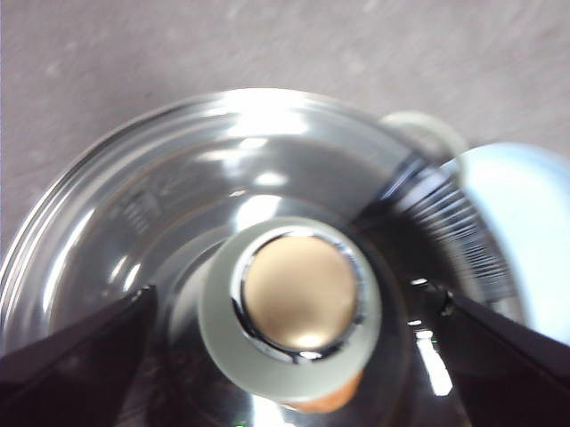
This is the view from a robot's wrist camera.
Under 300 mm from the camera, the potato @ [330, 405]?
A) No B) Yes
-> B
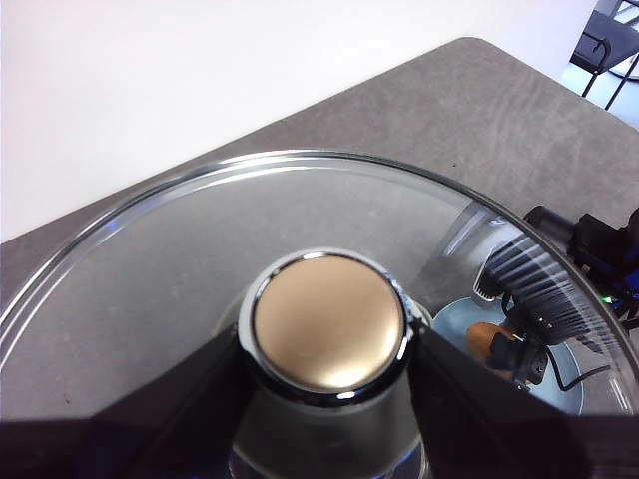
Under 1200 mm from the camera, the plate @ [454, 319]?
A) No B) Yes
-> B
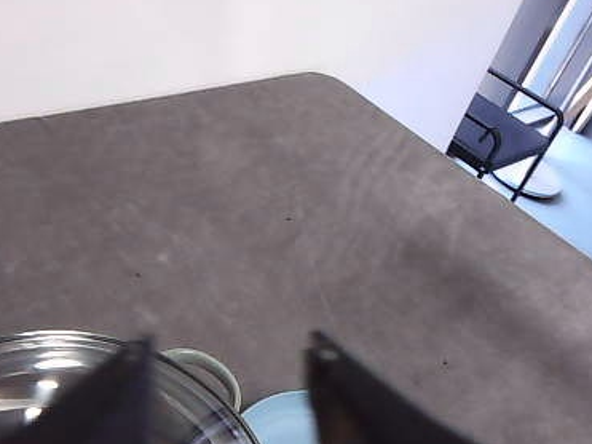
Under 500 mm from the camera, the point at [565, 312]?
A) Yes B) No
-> B
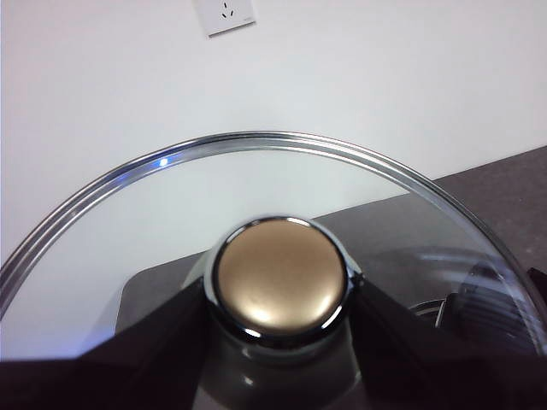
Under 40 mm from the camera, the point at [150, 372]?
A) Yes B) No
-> B
